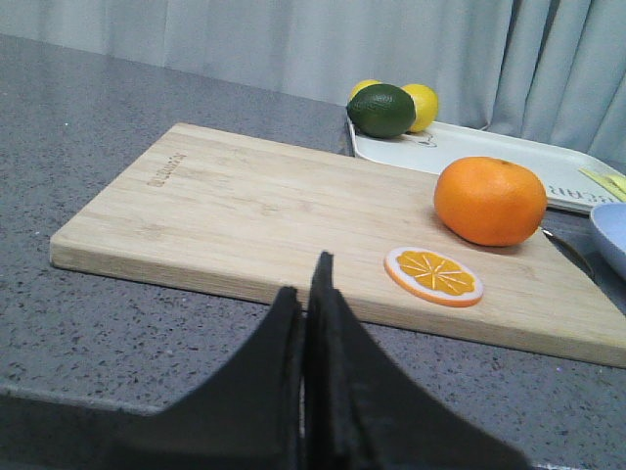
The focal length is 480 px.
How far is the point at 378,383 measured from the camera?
0.08 meters

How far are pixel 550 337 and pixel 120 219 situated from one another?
0.811 ft

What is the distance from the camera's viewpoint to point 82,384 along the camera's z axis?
0.19 m

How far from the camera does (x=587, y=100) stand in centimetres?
76.9

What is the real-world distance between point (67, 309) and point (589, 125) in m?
0.82

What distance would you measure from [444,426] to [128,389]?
16.0 centimetres

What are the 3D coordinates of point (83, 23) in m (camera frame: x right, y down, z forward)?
(-0.349, -0.288, 0.733)

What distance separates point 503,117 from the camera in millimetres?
784

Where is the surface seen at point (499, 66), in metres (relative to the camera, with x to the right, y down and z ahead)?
(0.283, -0.224, 0.737)

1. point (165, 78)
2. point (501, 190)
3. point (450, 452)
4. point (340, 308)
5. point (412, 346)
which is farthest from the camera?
point (165, 78)

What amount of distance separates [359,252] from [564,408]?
133 mm

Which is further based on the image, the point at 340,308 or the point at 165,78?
the point at 165,78

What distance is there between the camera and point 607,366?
0.882ft

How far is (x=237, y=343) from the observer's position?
22.6 centimetres

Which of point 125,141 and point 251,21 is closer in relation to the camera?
point 125,141

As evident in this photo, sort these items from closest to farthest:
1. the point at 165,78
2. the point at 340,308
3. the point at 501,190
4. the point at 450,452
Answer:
the point at 450,452, the point at 340,308, the point at 501,190, the point at 165,78

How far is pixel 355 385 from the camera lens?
76 mm

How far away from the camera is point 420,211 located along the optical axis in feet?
1.25

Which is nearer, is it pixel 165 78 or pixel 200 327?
pixel 200 327

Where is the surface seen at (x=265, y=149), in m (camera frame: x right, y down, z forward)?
(-0.044, -0.059, 0.441)

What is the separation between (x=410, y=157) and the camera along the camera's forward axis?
1.885 ft

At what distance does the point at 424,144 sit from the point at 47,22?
59.5 centimetres

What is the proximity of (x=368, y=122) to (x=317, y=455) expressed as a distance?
0.53 meters
